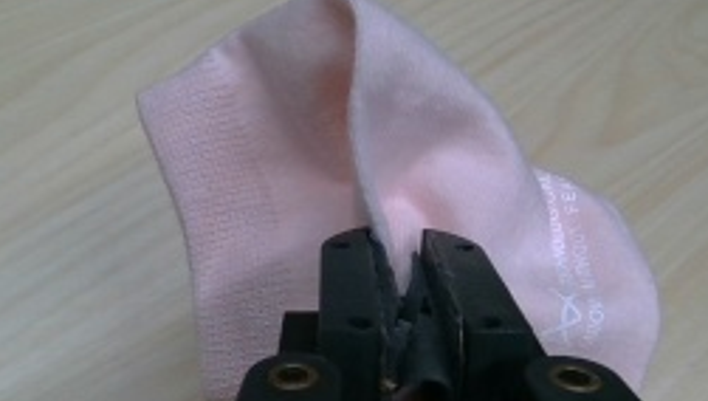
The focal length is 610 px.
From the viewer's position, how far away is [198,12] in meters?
0.233

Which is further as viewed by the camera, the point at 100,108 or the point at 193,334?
the point at 100,108

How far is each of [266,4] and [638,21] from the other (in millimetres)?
169

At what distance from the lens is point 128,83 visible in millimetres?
211

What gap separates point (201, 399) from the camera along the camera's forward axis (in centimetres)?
16.5

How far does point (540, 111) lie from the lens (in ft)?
0.807

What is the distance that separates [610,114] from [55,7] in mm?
216

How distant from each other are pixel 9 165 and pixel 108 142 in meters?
0.030

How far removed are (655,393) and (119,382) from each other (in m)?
0.167

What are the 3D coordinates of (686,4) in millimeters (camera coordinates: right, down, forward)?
(158, -93, 301)

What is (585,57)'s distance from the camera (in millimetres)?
267

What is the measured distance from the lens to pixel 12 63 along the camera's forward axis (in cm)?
20.5

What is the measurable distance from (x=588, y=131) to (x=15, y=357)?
0.215 meters

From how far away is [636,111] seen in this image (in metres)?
0.258

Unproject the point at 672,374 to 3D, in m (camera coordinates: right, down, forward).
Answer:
(0.107, 0.058, 0.202)

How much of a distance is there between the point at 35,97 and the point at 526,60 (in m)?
0.185

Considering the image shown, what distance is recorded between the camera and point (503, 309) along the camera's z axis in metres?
0.082

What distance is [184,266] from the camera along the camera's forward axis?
0.601ft

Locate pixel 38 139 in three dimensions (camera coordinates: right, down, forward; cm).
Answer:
(-10.0, -1.9, 19.3)
